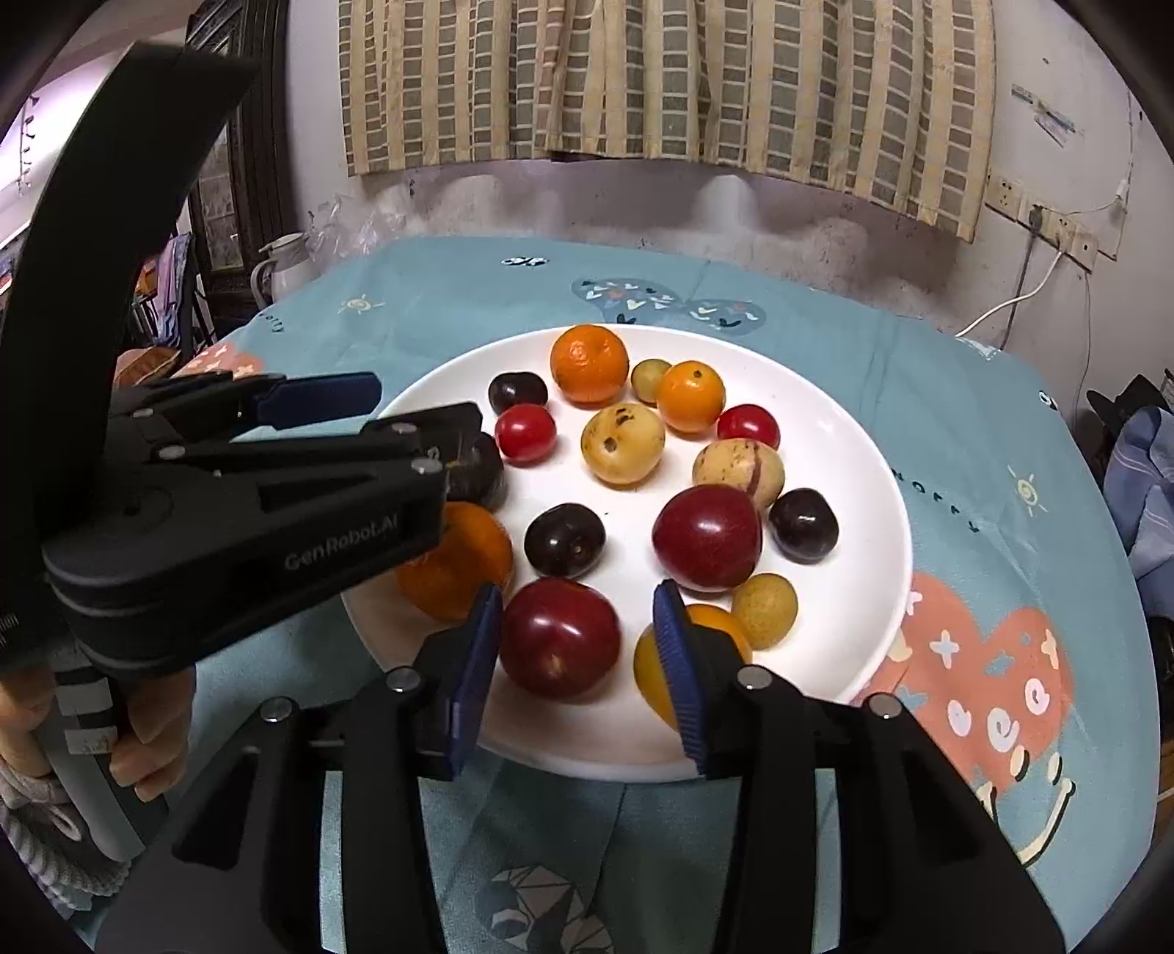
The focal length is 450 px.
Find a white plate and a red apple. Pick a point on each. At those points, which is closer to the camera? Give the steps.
White plate: pixel (609, 737), depth ≈ 12.7 cm
Red apple: pixel (706, 534), depth ≈ 15.4 cm
Compare the depths: 12.7 < 15.4
Answer: white plate
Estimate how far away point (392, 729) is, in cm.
6.2
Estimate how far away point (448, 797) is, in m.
0.12
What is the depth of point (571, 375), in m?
0.24
